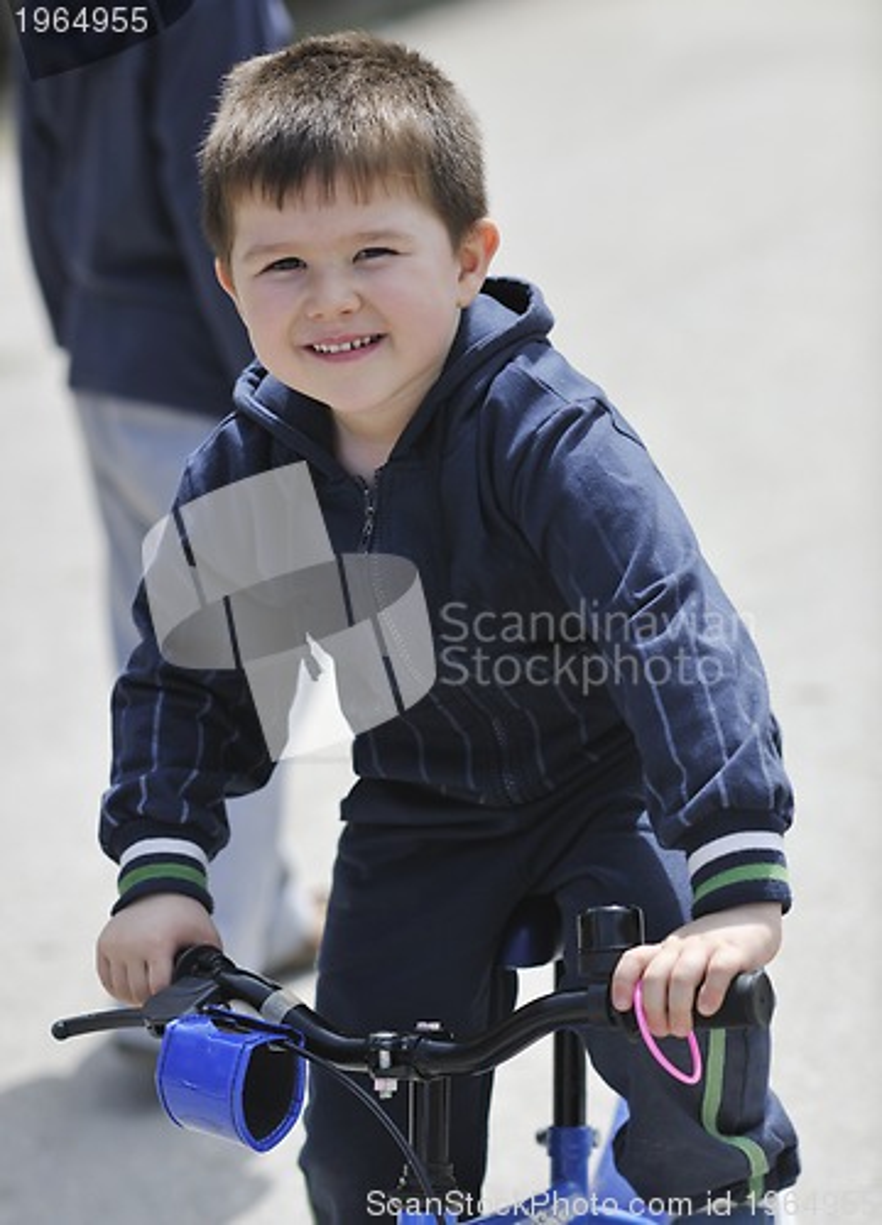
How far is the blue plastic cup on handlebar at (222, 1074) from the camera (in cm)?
452.0
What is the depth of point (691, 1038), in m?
4.639
